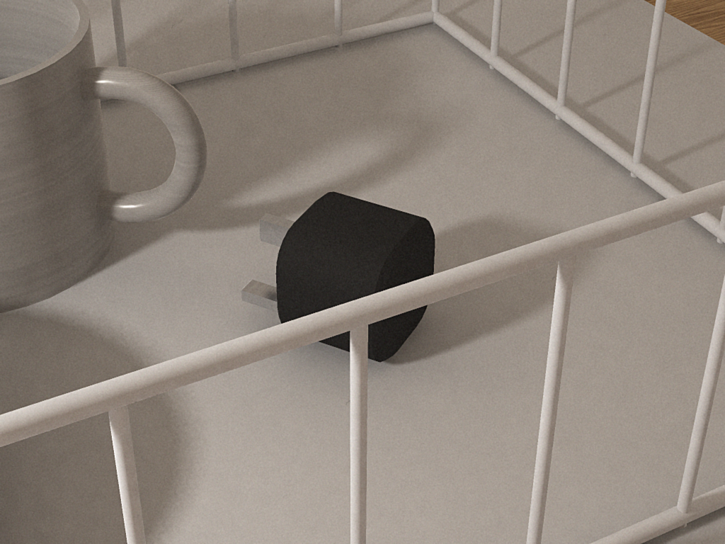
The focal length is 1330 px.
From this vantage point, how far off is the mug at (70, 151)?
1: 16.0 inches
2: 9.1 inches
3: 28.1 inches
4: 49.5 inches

1: 16.0 inches

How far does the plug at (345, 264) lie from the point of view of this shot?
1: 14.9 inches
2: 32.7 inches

1: 14.9 inches

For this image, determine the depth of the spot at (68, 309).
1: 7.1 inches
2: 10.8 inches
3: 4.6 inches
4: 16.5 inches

4: 16.5 inches

